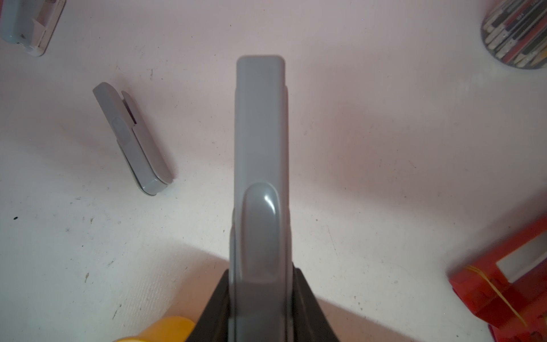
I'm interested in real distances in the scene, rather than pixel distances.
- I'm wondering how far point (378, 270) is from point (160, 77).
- 0.349 m
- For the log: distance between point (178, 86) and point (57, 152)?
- Around 0.189 m.
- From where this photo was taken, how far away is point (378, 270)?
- Somewhere near 0.199 m.
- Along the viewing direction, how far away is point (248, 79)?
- I'd say 0.086 m.
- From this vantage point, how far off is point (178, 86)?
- It's about 0.262 m away.
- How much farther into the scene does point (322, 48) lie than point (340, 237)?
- by 0.040 m
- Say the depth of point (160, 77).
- Maybe 0.267 m.
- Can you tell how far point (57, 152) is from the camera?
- 0.266 m or so.
